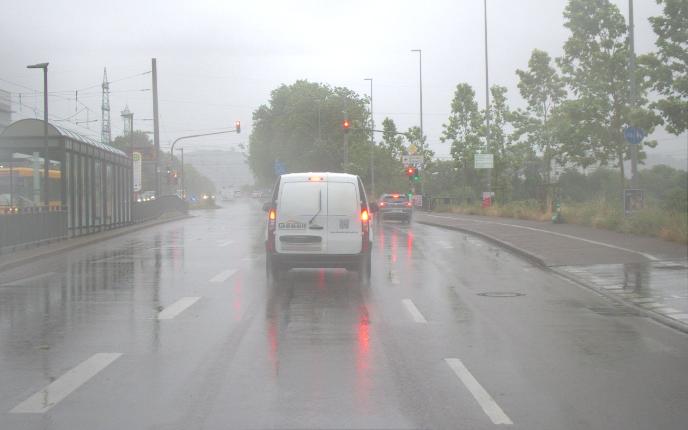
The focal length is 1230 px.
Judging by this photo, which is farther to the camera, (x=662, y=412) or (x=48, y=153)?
(x=48, y=153)

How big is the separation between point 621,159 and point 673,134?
22.6 feet

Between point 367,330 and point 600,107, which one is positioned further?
point 600,107

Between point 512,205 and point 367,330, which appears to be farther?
point 512,205

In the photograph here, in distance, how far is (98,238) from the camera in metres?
34.3

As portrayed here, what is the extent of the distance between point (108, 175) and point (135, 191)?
837 cm

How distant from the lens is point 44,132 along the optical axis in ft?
110

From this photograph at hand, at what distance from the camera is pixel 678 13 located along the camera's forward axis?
31.2 metres

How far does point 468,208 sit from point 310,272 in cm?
5701

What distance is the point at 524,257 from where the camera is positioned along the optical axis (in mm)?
28649

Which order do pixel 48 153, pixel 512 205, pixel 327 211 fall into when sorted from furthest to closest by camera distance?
pixel 512 205 → pixel 48 153 → pixel 327 211

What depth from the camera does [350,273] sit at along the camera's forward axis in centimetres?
1935

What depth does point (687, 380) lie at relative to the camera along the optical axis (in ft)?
32.4

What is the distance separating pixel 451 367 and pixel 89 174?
88.1 ft

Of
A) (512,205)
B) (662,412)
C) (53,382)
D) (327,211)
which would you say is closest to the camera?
(662,412)

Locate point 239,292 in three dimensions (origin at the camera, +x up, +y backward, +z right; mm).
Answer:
(-1182, -17934, -1497)

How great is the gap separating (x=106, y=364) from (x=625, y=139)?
34831 mm

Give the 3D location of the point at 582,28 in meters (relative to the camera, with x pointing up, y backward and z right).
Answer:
(6.36, -43.15, 8.46)

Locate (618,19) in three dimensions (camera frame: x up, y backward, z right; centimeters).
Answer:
(671, -4338, 979)

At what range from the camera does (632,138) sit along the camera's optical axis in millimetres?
37028

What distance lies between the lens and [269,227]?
756 inches

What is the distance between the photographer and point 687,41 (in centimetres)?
3081

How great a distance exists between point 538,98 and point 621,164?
1290cm
